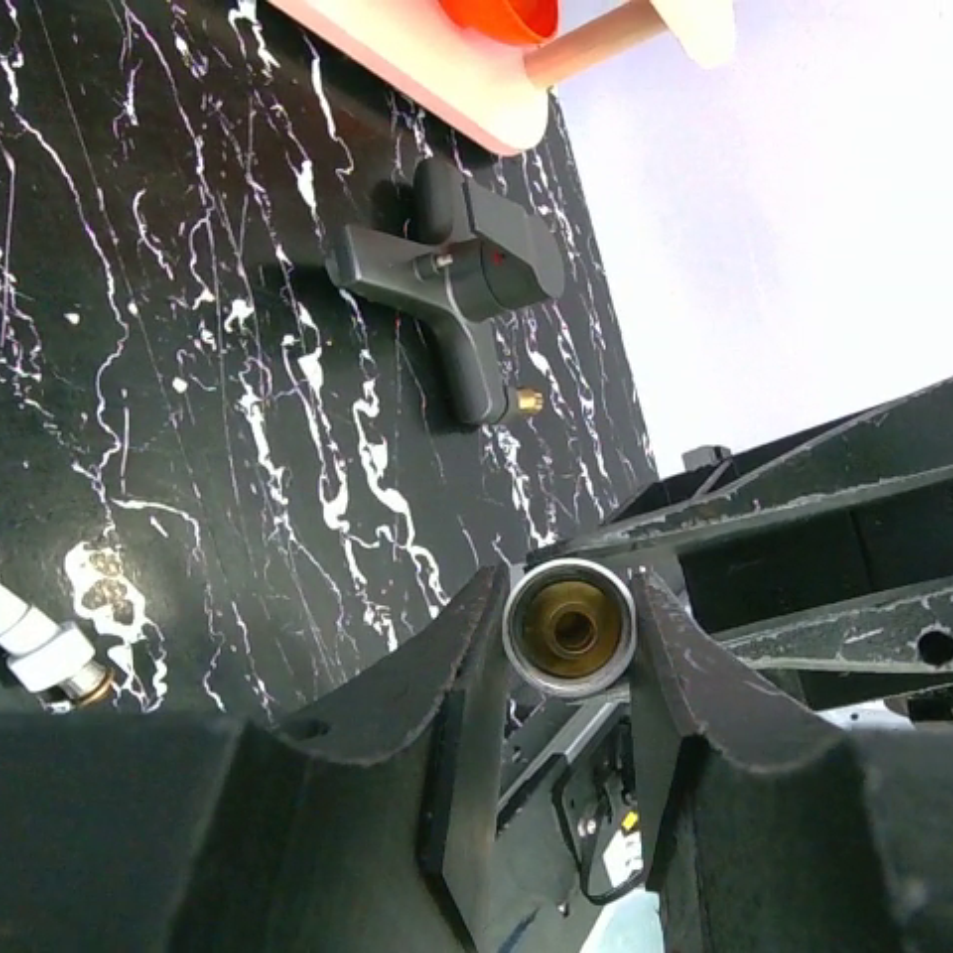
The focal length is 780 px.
* **the brass bore near (570, 620) width estimate (centimetres):** 1.6
* **the brass bore near (570, 620) camera range (centimetres):** 13.2
